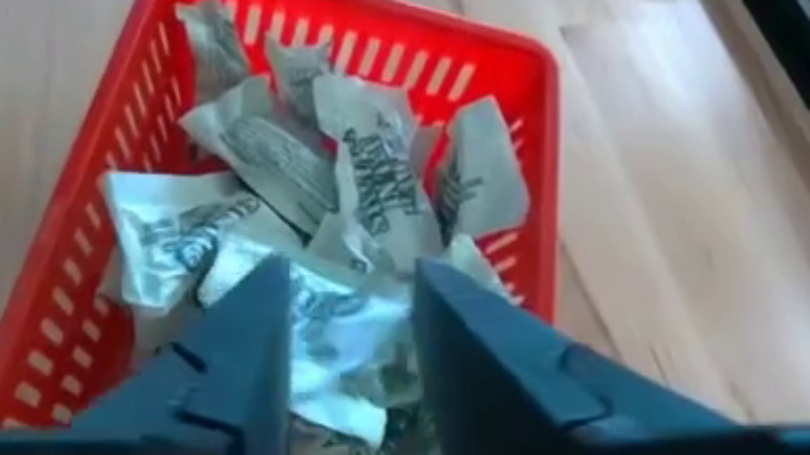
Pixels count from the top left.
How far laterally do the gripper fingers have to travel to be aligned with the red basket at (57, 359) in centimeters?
6.4 centimetres left

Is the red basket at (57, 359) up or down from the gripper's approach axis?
down

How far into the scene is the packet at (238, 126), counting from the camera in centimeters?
~18.3 centimetres

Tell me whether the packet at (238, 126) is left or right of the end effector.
left

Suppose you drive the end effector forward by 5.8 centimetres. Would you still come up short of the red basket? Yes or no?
no

